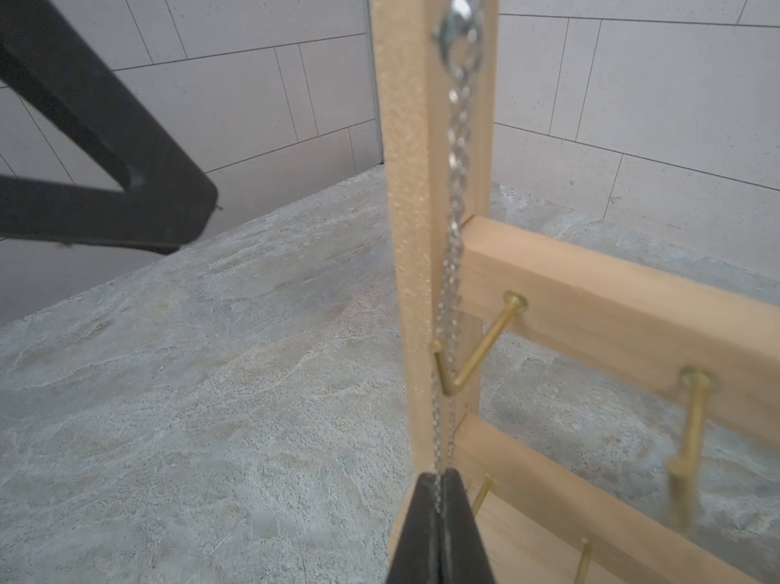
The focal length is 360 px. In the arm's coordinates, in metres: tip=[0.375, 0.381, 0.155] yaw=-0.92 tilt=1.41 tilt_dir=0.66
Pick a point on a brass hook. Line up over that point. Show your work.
Brass hook: at (514, 299)
Spot straight below the gripper: below the picture
Error right in the picture ≈ 0.020 m
Error up in the picture ≈ 0.021 m
Picture right, in the arm's axes = (cos(yaw), sin(yaw)) = (cos(-0.92), sin(-0.92)) = (0.606, -0.796)
Picture up, in the arm's axes = (-sin(yaw), cos(yaw)) = (0.796, 0.606)
Move = error right × picture right + error up × picture up = 0.020 × (0.606, -0.796) + 0.021 × (0.796, 0.606) = (0.029, -0.003) m
Goal = tip + move = (0.375, 0.381) + (0.029, -0.003) = (0.404, 0.378) m
Length of the move = √(0.029² + (-0.003)²) = 0.029 m
Lined up to begin with (within 0.02 m)? 0.029 ≥ 0.02, so no
